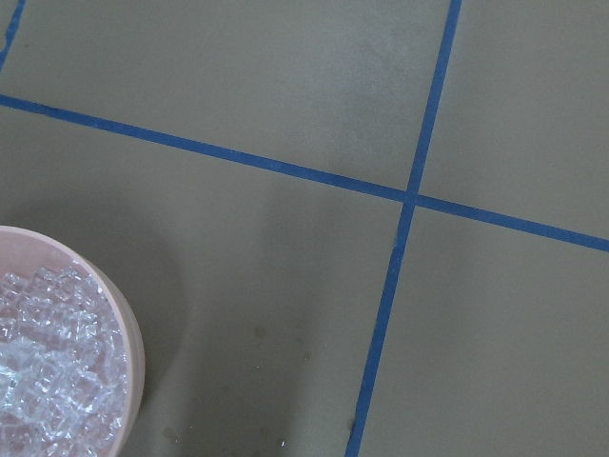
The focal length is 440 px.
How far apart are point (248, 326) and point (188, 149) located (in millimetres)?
164

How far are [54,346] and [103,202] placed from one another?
0.126m

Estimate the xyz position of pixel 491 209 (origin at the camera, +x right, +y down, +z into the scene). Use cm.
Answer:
(15.8, -1.5, 37.5)

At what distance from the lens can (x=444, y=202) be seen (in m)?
0.377

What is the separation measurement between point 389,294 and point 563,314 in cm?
14.2

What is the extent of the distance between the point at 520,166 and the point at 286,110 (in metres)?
0.209

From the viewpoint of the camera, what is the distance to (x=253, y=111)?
1.301 feet

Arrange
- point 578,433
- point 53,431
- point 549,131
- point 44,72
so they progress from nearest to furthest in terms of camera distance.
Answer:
point 53,431
point 578,433
point 549,131
point 44,72

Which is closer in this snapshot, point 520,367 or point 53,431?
point 53,431

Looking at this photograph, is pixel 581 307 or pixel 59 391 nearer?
pixel 59 391

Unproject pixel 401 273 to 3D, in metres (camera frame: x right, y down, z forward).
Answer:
(0.080, 0.039, 0.369)

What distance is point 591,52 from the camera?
396 millimetres

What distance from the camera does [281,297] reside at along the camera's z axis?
36.9 cm

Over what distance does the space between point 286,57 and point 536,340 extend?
0.325m

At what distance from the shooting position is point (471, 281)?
0.366 m

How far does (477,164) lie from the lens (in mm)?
382

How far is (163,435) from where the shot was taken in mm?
354

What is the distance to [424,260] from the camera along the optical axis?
14.57 inches

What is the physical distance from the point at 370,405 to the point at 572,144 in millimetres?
282

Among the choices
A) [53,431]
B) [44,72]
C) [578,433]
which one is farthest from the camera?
[44,72]

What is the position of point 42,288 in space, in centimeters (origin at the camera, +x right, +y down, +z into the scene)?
(-20.4, 4.7, 34.0)

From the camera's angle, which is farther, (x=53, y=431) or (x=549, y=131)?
(x=549, y=131)

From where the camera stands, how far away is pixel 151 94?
1.320 ft
